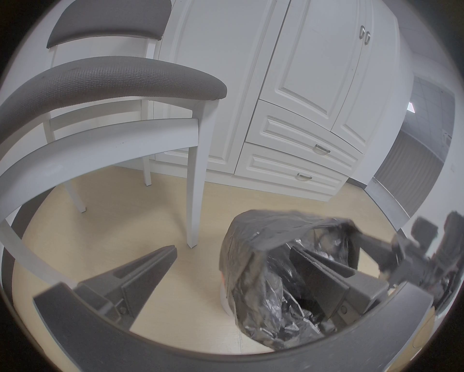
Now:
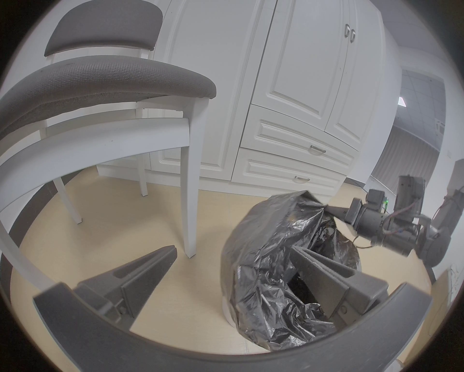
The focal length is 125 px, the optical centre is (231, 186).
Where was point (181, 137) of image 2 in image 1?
[190, 138]
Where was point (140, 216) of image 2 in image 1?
[144, 205]
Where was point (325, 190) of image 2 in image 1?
[326, 189]
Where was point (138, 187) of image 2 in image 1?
[142, 177]
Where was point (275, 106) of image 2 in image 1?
[283, 103]
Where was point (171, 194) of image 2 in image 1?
[175, 185]
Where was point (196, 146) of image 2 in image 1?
[205, 145]
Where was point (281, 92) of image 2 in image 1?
[290, 89]
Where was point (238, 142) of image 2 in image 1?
[243, 136]
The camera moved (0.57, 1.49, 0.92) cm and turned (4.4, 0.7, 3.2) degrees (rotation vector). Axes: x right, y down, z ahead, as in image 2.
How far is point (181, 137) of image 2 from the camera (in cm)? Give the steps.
Same point in image 1: (190, 138)
Lens distortion: too large to triangulate
Estimated depth: about 15.3 cm
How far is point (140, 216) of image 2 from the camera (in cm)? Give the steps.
Same point in image 1: (144, 205)
Lens distortion: too large to triangulate
Estimated depth: about 42.5 cm
